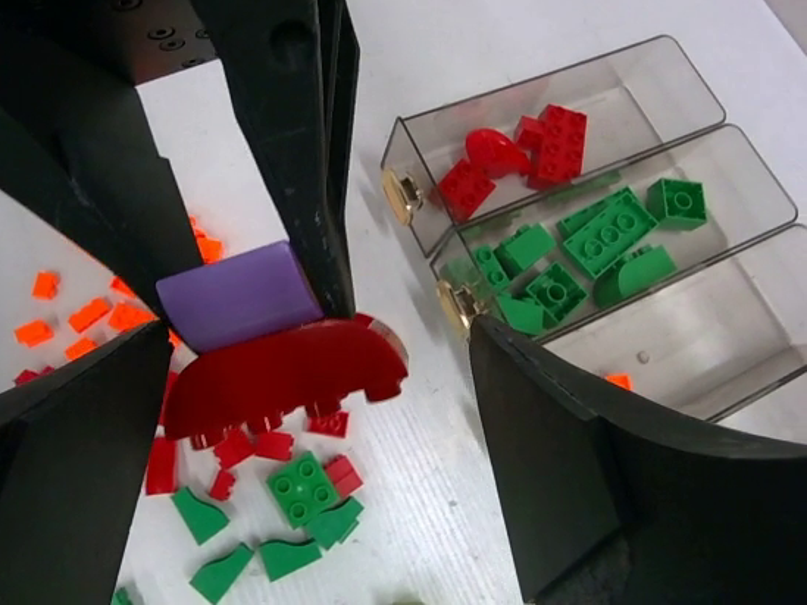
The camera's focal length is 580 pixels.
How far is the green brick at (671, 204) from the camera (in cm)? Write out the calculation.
Physical size ≈ 4.0 cm
Opposite edges: (647, 204), (704, 204)
Size in the image = 704 − 647 = 57 px
Depth = focal length × physical size ÷ size in the image = 580 × 4.0 ÷ 57 = 40.7 cm
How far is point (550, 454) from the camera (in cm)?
9.4
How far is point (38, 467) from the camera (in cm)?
8.5
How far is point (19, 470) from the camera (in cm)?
8.0
